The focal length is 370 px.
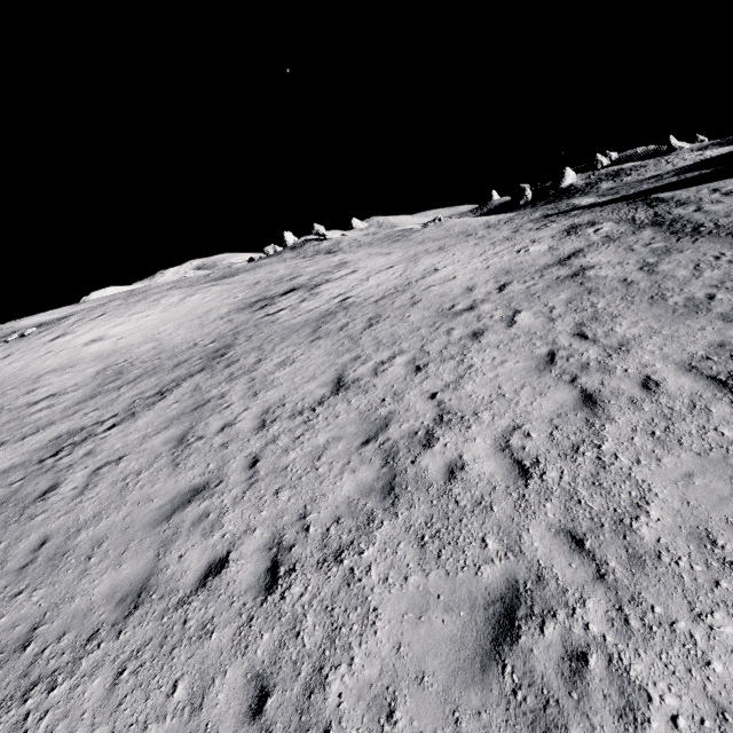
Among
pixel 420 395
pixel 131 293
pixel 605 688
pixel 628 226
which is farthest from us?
pixel 131 293

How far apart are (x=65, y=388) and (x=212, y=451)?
391 inches

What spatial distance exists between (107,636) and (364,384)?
6.52 metres

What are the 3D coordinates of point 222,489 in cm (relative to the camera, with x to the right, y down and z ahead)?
(-280, 240, 713)

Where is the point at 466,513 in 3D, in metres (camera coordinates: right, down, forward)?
(1.48, 2.17, 5.41)

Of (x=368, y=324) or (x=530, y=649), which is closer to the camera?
(x=530, y=649)

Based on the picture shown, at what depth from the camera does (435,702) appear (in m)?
3.62

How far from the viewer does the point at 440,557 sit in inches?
194

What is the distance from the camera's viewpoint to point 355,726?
3.60m

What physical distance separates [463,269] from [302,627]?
15.4 meters

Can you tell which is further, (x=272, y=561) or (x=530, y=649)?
(x=272, y=561)

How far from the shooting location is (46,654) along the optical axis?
4.99 m

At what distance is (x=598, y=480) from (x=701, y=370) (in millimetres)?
3697

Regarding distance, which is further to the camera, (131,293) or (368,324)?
(131,293)

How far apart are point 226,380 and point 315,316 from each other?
519 centimetres

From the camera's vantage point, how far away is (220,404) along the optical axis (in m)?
10.3

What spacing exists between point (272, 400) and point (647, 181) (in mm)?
36553

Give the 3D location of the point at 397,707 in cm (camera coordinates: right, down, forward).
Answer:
(31, 340, 366)

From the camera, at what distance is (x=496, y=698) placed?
354cm

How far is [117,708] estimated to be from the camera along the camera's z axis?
4.22 metres

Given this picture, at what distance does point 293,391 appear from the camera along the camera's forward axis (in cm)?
1003

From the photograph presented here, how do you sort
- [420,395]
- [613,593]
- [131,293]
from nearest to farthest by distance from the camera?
1. [613,593]
2. [420,395]
3. [131,293]

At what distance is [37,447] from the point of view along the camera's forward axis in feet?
34.7
